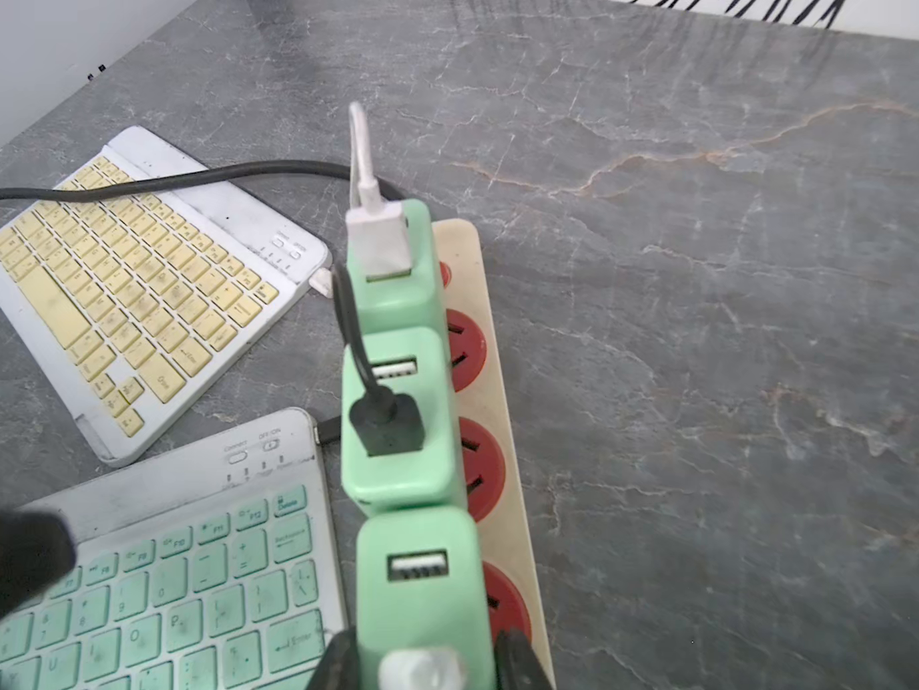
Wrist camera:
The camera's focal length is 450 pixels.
<question>Sliding the camera sideways to centre the yellow keyboard at pixel (144, 298), which way should it move, right or left?</question>
<answer>left</answer>
<question>Is it true that the yellow keyboard at pixel (144, 298) is anywhere but the left half of the image?</question>
<answer>no</answer>
